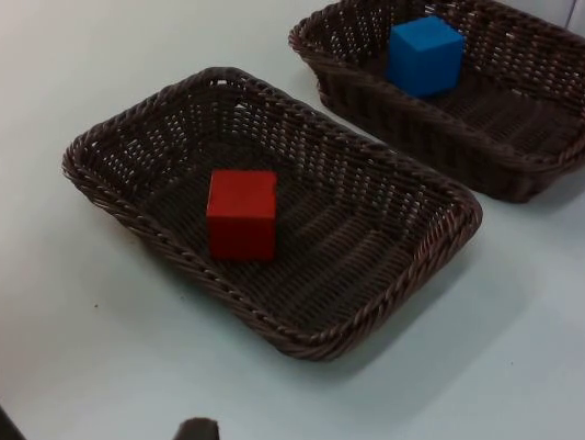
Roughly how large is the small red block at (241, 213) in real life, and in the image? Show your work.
Real span ≈ 6.7 cm
Opposite edges: (240, 259), (242, 171)
Span in the image = √((242 - 240)² + (259 - 171)²) = 88 px
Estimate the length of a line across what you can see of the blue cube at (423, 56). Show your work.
Real span ≈ 6.7 cm
Opposite edges: (389, 53), (462, 60)
Span in the image = √((462 - 389)² + (60 - 53)²) = 73 px
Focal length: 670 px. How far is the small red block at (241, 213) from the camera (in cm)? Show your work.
Distance = focal length × real span / span in the image = 670 × 6.7 / 88 = 51.0 cm
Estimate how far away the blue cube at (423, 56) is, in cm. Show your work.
Distance = focal length × real span / span in the image = 670 × 6.7 / 73 = 61.5 cm
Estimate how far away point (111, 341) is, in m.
0.478
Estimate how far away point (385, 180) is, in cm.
51.8
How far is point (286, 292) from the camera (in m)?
0.493
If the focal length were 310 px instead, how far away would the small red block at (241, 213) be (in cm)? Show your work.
Distance = focal length × real span / span in the image = 310 × 6.7 / 88 = 23.6 cm
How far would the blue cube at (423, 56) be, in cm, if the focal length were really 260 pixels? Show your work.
Distance = focal length × real span / span in the image = 260 × 6.7 / 73 = 23.9 cm
